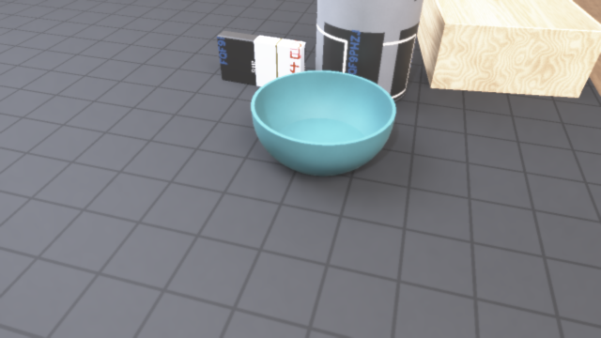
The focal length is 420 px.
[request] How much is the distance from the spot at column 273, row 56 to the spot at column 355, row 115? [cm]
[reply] 8 centimetres
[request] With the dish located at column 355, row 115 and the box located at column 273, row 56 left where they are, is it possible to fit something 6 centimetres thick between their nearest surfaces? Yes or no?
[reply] no
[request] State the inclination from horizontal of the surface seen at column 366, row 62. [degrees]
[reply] 90°
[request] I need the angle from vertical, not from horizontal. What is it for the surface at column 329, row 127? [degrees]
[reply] 90°
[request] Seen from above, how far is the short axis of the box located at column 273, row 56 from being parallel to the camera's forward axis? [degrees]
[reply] 19°
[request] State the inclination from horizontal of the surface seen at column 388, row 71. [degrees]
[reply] 90°
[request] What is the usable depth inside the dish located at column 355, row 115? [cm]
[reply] 3 centimetres
